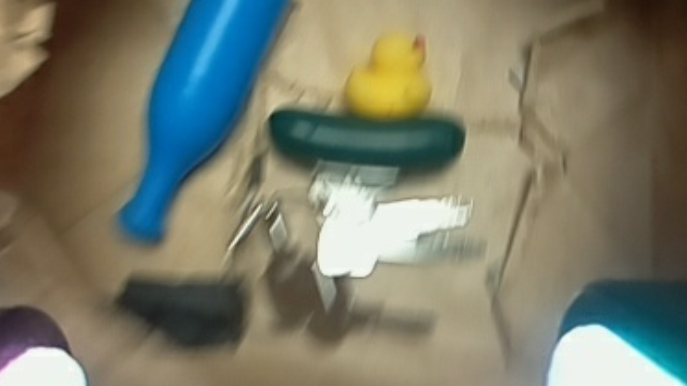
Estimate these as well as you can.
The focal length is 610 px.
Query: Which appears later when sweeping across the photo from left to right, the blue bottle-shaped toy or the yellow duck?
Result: the yellow duck
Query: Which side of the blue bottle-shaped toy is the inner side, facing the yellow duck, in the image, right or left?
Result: right
